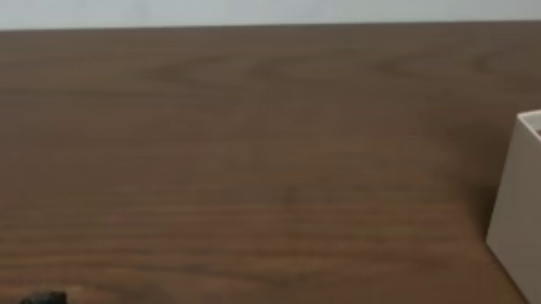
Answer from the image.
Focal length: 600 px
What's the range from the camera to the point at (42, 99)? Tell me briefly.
Close to 19.5 inches.

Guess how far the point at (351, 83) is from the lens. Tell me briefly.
The point at (351, 83) sits about 20.3 inches away.

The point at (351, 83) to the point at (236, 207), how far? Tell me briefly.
approx 7.3 inches

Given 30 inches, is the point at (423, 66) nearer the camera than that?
Yep.

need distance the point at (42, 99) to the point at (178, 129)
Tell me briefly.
It's about 4.7 inches.

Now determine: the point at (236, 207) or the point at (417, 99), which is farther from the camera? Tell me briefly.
The point at (417, 99) sits farther back.

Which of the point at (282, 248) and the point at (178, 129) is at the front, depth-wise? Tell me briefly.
The point at (282, 248) sits closer.

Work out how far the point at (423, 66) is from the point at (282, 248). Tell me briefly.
I'd say 10.5 inches.

